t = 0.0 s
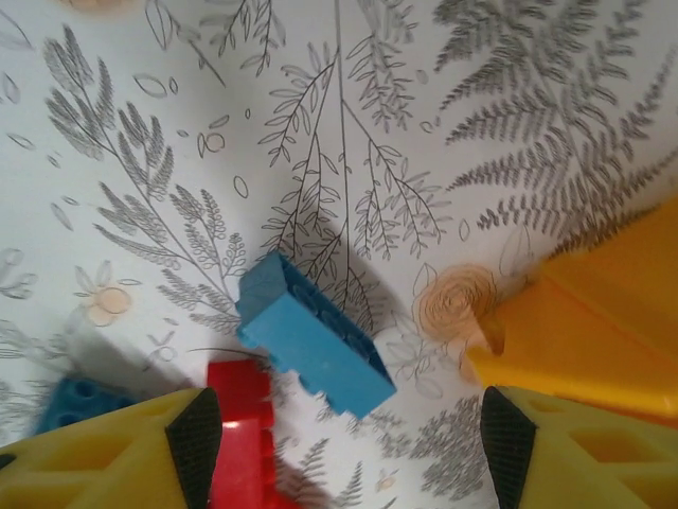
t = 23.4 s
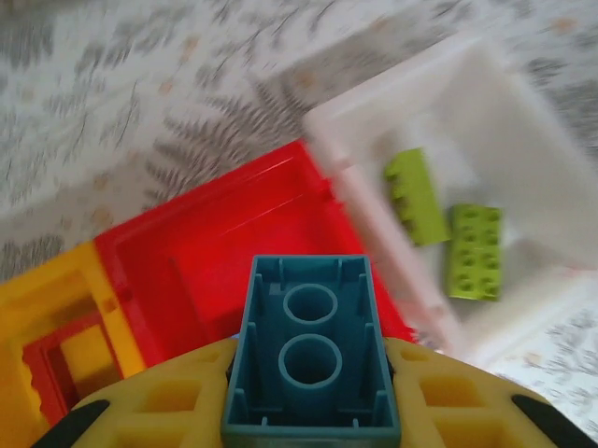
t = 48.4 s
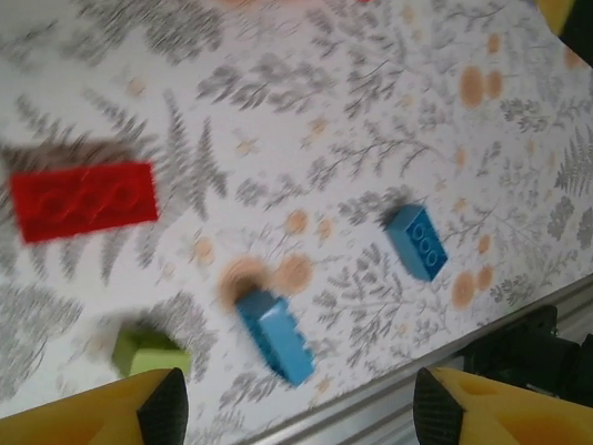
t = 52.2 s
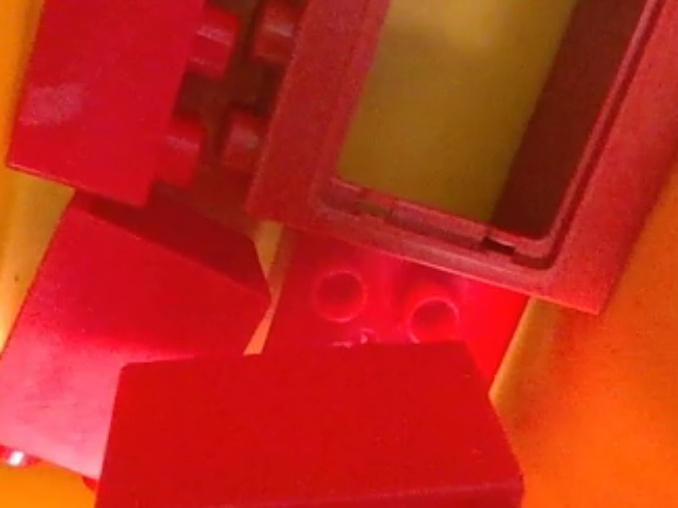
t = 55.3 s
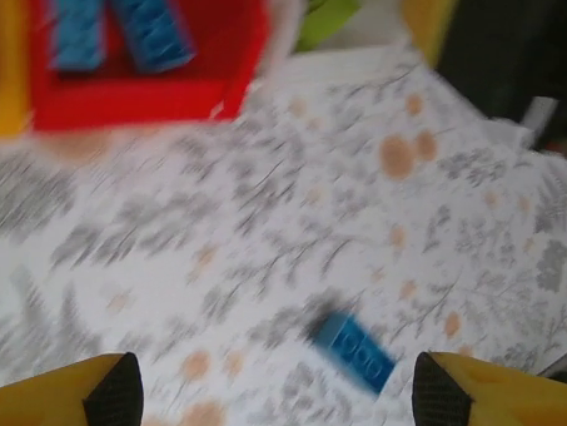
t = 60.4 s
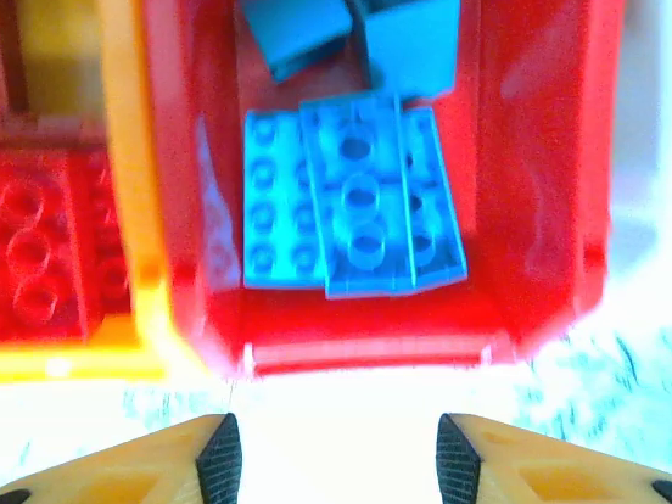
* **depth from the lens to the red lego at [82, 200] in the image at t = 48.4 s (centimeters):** 20.6
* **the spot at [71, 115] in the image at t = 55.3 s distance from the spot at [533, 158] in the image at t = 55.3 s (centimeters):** 48.5
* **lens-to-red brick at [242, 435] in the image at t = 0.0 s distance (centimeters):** 14.5
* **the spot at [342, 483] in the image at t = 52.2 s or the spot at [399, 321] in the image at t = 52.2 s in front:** spot at [342, 483] in the image at t = 52.2 s
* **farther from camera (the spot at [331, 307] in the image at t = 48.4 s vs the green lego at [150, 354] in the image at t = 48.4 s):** spot at [331, 307] in the image at t = 48.4 s
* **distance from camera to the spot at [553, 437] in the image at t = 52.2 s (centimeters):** 13.6
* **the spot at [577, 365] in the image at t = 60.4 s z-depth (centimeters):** 22.2
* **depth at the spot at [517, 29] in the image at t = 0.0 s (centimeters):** 14.0
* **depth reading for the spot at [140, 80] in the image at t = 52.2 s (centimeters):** 10.4
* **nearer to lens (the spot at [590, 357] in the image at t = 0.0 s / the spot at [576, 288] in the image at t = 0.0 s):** spot at [590, 357] in the image at t = 0.0 s
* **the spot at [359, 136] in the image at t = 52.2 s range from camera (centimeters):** 13.8
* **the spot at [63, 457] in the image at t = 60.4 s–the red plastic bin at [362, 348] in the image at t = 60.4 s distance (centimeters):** 16.0
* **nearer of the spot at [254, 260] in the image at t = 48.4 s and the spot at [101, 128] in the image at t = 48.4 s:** spot at [101, 128] in the image at t = 48.4 s
